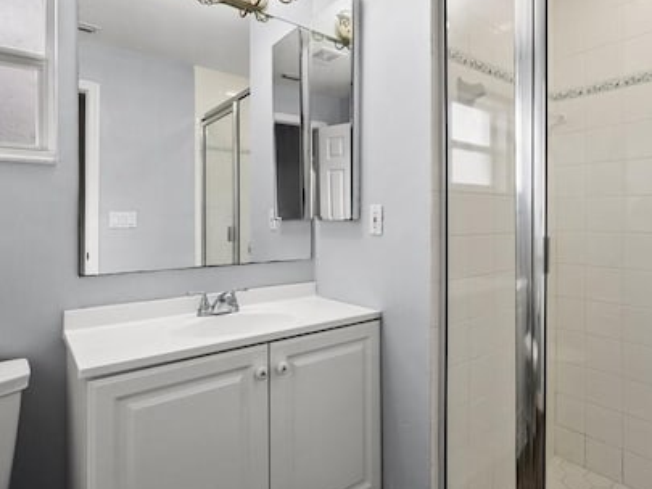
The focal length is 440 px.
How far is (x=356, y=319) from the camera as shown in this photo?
1.65 meters

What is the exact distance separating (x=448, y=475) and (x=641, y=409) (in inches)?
36.0

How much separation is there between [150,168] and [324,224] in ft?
2.43

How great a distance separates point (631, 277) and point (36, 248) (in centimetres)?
220

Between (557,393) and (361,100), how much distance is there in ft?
4.43

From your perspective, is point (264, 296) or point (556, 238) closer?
point (556, 238)

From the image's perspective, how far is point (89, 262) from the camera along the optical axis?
1625 millimetres

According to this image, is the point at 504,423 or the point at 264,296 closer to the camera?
the point at 504,423

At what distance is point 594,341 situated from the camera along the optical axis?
71.4 inches

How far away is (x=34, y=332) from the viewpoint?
1.55 metres

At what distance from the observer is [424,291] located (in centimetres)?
154

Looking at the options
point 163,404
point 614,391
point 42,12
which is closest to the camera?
point 163,404

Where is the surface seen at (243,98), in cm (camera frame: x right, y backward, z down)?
(-33, -191, -62)

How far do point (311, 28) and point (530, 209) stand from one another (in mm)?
1343

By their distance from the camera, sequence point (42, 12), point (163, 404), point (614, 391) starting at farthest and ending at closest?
point (614, 391)
point (42, 12)
point (163, 404)

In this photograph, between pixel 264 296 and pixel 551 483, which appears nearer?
pixel 551 483

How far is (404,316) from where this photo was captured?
162 cm

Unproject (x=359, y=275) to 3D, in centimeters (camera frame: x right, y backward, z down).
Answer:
(15, -185, 13)

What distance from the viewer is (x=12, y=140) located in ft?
4.92

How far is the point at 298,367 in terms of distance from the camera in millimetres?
1505

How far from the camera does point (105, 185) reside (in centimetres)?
165

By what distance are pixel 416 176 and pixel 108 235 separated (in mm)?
1095

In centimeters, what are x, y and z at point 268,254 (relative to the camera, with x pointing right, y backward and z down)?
(-24, -202, 4)
